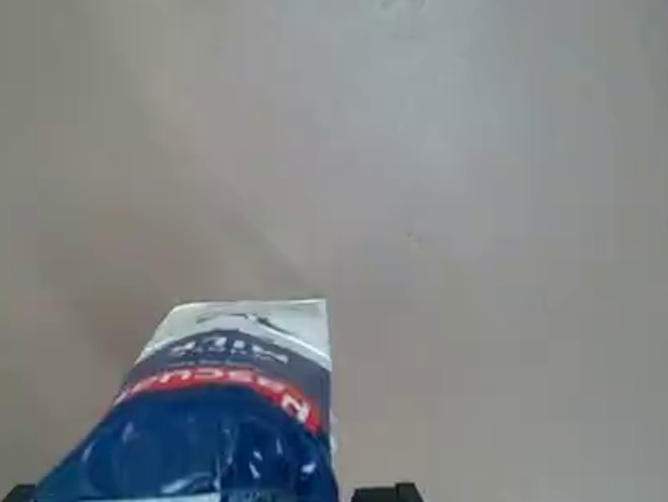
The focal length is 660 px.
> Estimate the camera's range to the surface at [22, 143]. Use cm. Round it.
~30 cm
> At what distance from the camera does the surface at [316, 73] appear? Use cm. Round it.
~31 cm
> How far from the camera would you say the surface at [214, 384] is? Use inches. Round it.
~6 in
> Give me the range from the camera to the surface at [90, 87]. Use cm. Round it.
~30 cm
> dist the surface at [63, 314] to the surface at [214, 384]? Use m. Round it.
~0.20 m
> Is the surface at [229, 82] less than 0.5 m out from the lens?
Yes
